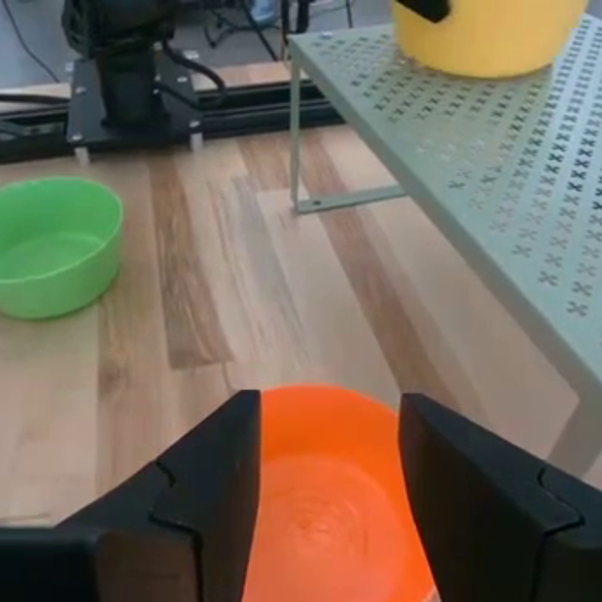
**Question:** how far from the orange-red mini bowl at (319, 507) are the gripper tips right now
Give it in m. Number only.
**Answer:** 0.188

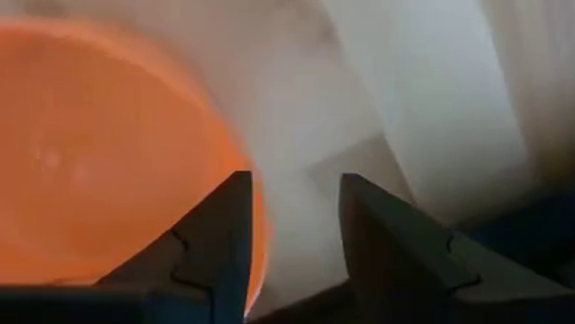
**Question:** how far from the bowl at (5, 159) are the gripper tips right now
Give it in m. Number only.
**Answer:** 0.110

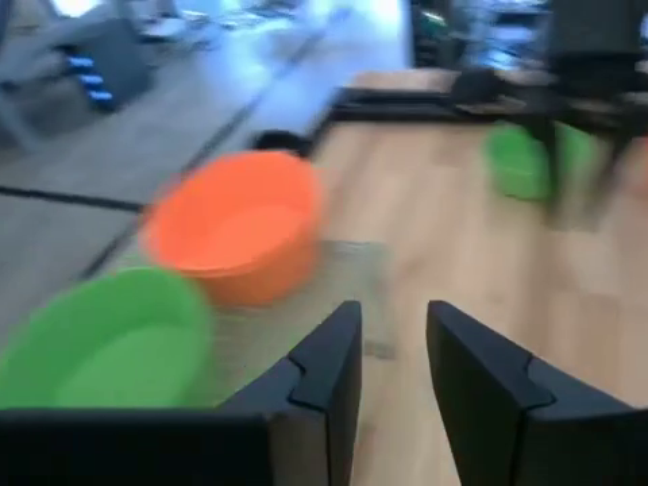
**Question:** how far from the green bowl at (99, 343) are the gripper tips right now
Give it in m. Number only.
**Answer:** 0.230

